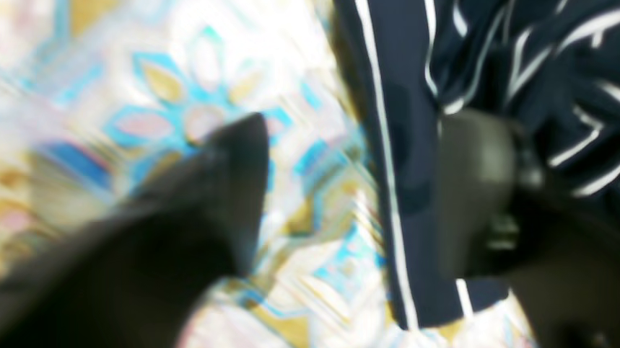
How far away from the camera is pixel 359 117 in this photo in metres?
0.172

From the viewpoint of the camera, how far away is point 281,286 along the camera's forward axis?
6.87 inches

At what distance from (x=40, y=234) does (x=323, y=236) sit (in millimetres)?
102

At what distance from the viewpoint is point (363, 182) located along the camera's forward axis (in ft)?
0.586

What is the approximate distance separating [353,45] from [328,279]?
103 millimetres

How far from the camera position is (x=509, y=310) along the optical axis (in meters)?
0.213

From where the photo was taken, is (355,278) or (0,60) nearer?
(0,60)

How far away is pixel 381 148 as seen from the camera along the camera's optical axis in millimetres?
168

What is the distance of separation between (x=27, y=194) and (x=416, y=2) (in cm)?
15.3

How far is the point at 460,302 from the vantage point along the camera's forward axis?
189 mm

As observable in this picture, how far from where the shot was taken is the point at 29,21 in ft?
0.453

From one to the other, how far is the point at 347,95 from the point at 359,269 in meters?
0.081

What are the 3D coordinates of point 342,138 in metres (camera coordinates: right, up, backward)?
(0.015, 0.016, -0.172)

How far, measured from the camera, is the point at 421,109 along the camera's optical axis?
157 mm

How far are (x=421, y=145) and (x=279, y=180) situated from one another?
62 mm

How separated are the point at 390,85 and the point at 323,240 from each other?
0.074 meters

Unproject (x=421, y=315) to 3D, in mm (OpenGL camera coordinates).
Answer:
(55, -69, -188)

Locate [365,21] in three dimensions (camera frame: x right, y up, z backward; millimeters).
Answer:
(22, 59, -148)

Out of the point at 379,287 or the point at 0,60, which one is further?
the point at 379,287

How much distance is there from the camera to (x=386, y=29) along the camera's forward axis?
14.7 centimetres
